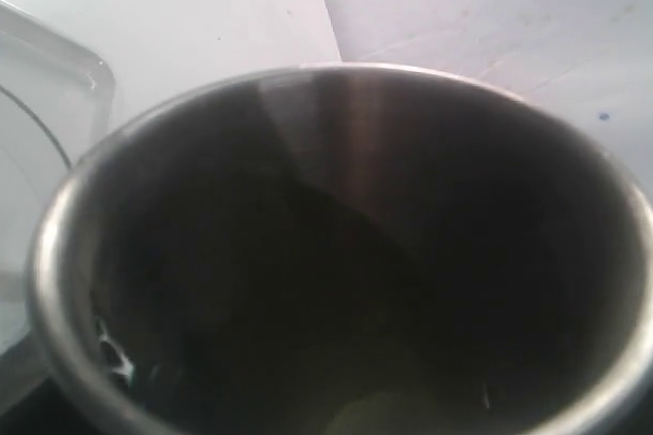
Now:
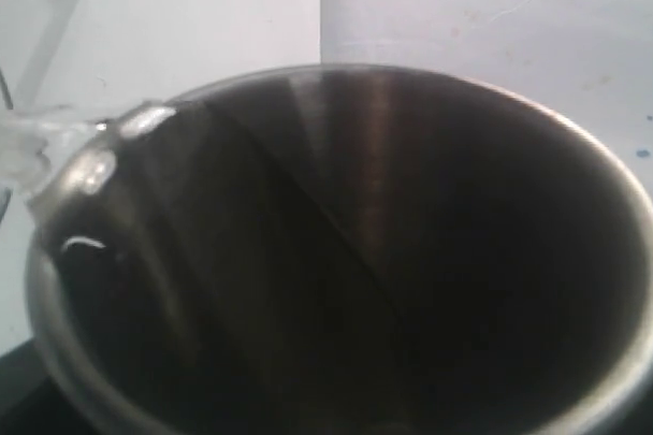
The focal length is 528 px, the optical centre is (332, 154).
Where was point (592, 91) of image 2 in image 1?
[617, 25]
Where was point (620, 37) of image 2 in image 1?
out of view
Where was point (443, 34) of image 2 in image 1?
[453, 19]
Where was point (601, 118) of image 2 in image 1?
[635, 47]
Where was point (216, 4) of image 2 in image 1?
[234, 58]
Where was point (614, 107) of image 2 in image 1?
[645, 33]
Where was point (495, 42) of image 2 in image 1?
[506, 9]
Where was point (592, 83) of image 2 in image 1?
[614, 16]
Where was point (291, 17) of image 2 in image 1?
[306, 50]
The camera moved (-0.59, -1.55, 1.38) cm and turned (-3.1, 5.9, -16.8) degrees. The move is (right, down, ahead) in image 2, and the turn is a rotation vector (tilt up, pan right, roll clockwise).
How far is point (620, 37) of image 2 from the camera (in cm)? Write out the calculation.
Match in image 1: out of view, so can't triangulate
Estimated depth ~ 57.5 cm
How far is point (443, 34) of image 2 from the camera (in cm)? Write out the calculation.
Match in image 1: (453, 19)
Lens distortion: small
With the camera's turn undone = (453, 19) rotated by (3.1, -5.9, 16.8) degrees = (436, 25)
Shift in y = 25 - 34 = -9 px, too small to triangulate
Estimated depth ~ 69.6 cm
